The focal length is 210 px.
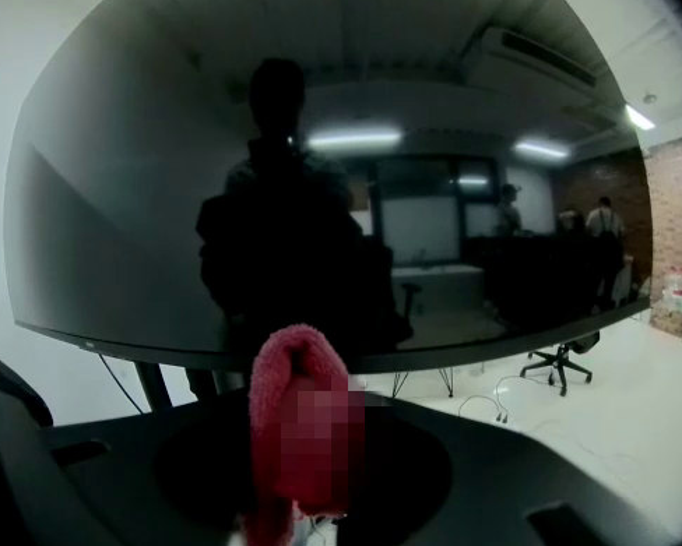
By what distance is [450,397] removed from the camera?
1310 mm

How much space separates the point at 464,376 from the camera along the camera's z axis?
58.05 inches

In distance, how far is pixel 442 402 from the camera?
1.271 metres

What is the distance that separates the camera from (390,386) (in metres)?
1.339

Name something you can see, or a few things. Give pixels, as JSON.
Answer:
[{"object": "TV", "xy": [319, 179]}, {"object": "cloth", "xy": [301, 432]}]
